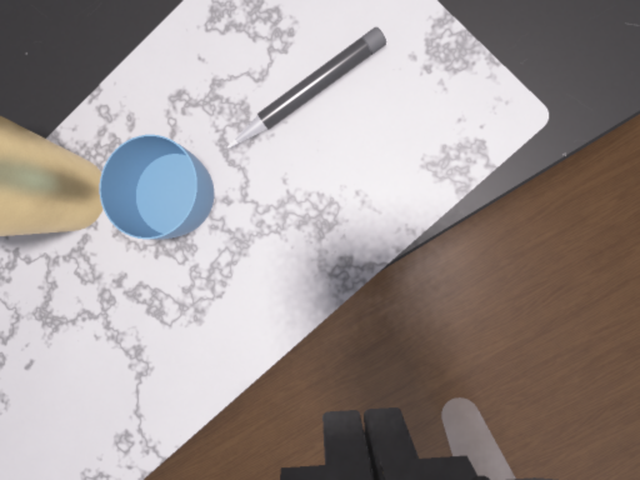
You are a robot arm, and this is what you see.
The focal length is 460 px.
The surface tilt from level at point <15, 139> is 83 degrees.
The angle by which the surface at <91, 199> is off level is 84 degrees.
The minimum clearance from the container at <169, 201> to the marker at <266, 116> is 21 millimeters.
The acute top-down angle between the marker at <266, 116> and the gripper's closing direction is 31 degrees.
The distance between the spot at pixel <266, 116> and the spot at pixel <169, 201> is 95 millimeters.
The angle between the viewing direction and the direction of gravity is 10 degrees.
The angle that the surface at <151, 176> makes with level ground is 0 degrees.
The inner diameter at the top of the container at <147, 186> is 66 millimeters.
